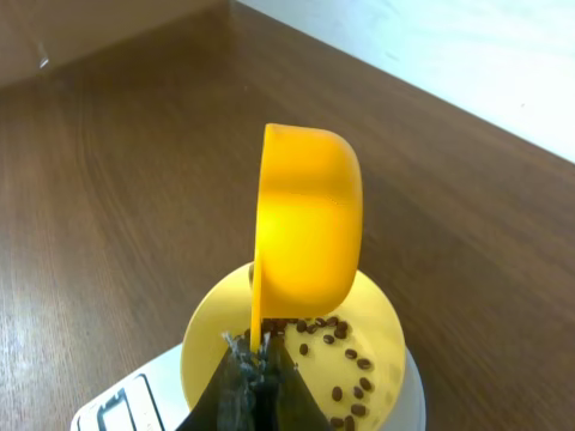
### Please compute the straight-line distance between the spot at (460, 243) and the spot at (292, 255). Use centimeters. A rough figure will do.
Roughly 29cm.

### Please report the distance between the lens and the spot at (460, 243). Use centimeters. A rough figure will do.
Somewhere near 34cm.

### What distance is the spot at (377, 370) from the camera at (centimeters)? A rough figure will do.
Roughly 23cm.

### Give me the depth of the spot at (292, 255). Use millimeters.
Roughly 97mm from the viewpoint.

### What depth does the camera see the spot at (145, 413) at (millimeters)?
I'd estimate 253mm.

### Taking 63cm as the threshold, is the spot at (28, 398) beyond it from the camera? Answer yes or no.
No

